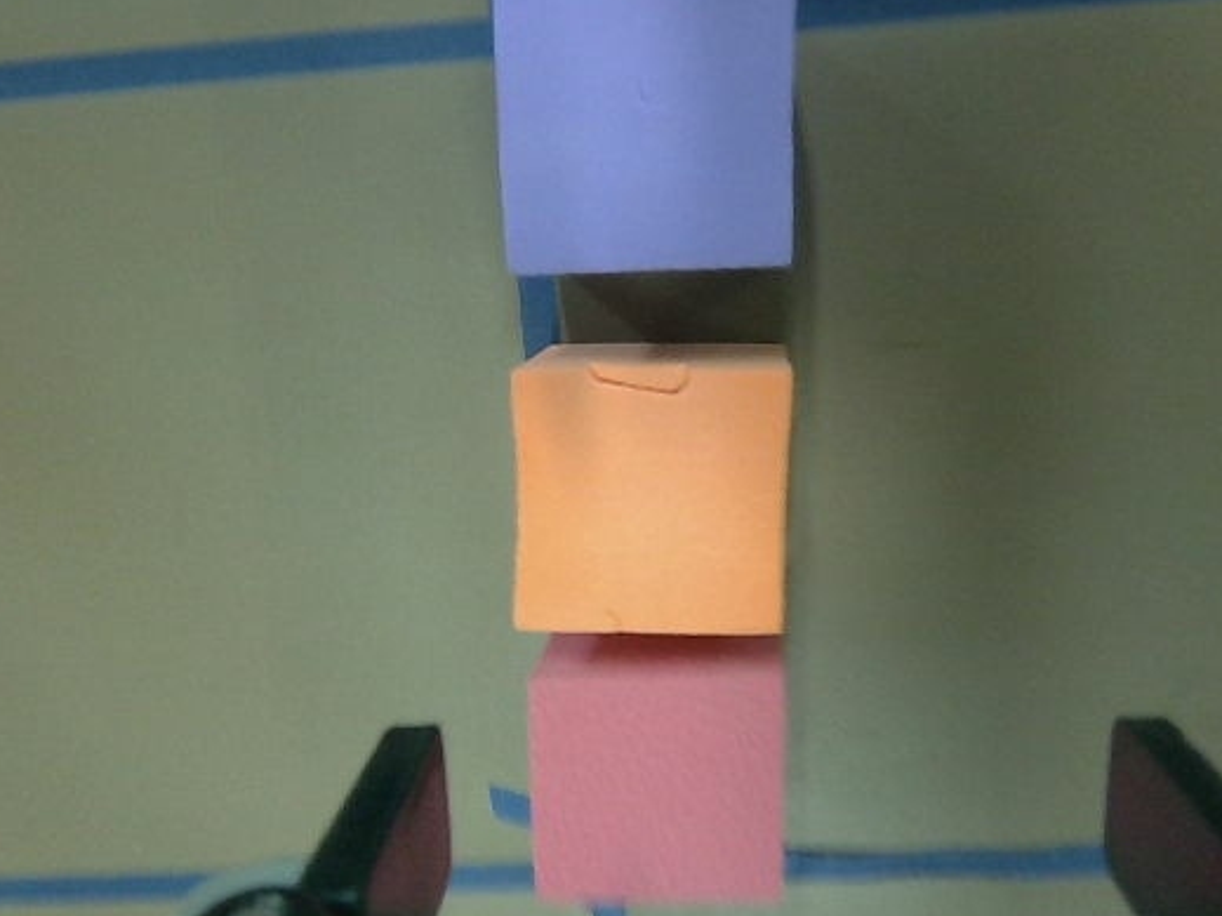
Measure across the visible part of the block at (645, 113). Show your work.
Actual size ≈ 5.9 cm
Endpoints: (499, 119), (793, 108)
Apparent size = √((793 - 499)² + (119 - 108)²) = 294 px
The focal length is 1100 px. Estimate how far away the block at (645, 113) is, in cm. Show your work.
Depth = focal length · actual size / apparent size = 1100 · 5.9 / 294 = 22.1 cm
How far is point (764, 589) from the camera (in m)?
0.25
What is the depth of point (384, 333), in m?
0.29
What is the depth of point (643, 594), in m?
0.25
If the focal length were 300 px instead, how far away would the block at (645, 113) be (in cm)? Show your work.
Depth = focal length · actual size / apparent size = 300 · 5.9 / 294 = 6.0 cm
